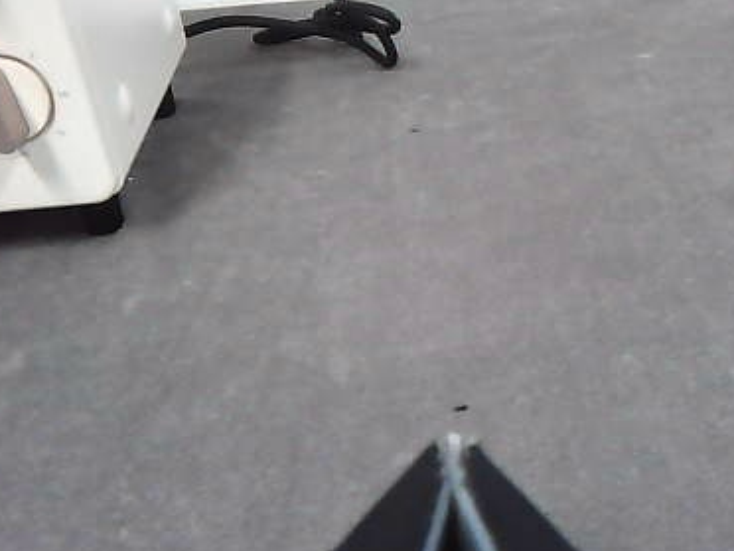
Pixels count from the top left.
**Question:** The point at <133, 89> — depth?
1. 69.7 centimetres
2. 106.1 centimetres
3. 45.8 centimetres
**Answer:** 3

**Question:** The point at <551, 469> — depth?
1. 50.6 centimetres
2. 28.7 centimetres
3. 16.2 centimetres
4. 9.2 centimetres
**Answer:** 2

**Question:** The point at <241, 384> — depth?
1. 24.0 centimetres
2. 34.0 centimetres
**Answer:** 2

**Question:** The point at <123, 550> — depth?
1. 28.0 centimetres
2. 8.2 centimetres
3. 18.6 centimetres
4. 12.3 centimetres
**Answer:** 1

